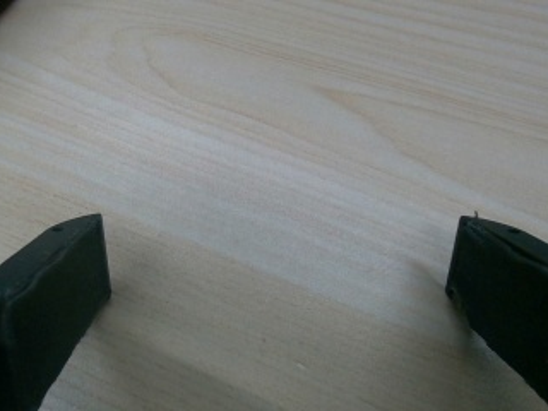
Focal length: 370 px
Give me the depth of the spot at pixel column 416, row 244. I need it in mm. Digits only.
109
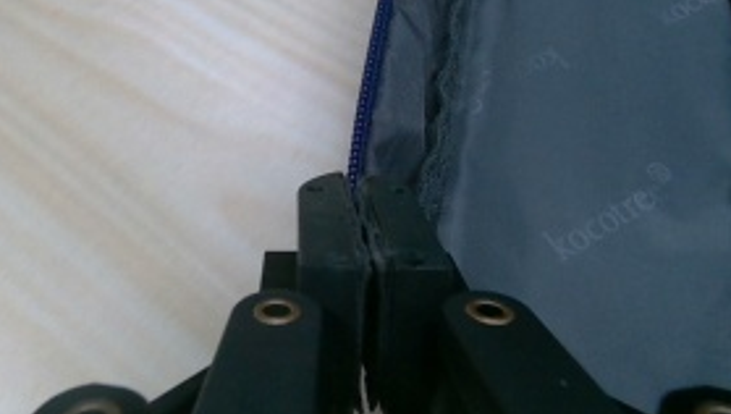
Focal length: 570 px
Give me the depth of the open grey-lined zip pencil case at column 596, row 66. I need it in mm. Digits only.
194
